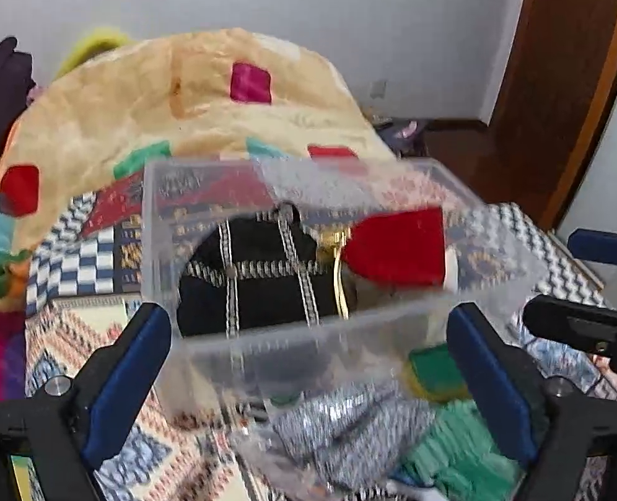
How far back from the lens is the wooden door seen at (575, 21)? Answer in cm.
134.5 centimetres.
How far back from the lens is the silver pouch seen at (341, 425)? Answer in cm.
18.3 centimetres.
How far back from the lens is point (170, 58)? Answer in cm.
61.5 centimetres.
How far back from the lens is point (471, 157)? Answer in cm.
196.5 centimetres.
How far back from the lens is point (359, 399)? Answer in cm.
19.4 centimetres.
